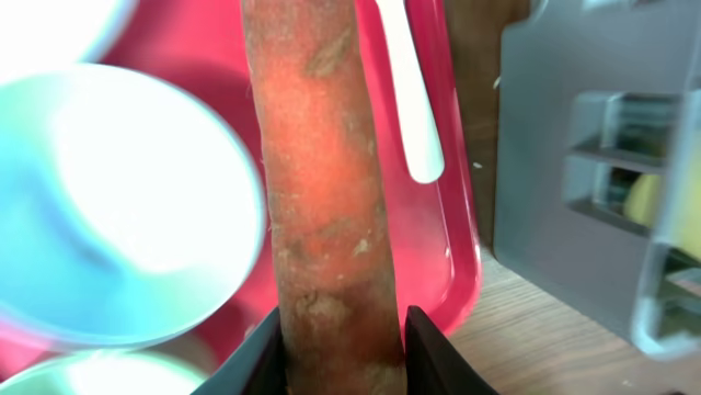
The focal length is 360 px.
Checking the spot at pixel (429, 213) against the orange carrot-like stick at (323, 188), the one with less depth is the orange carrot-like stick at (323, 188).
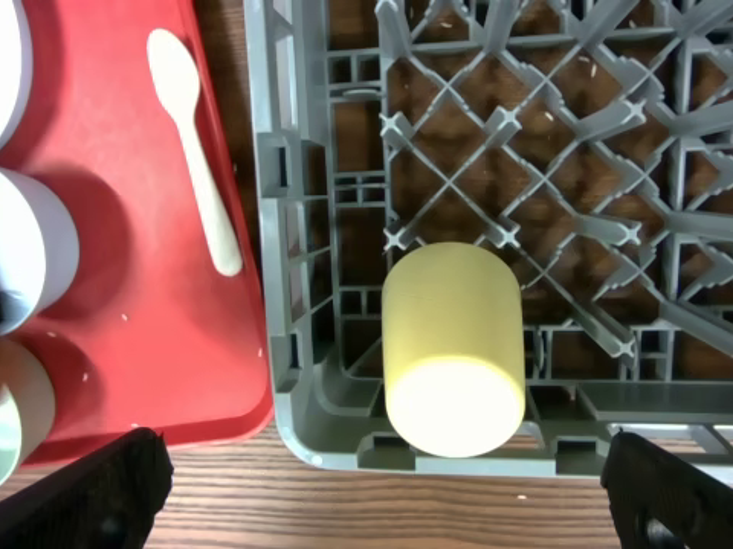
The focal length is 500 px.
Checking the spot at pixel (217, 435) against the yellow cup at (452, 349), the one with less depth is the yellow cup at (452, 349).
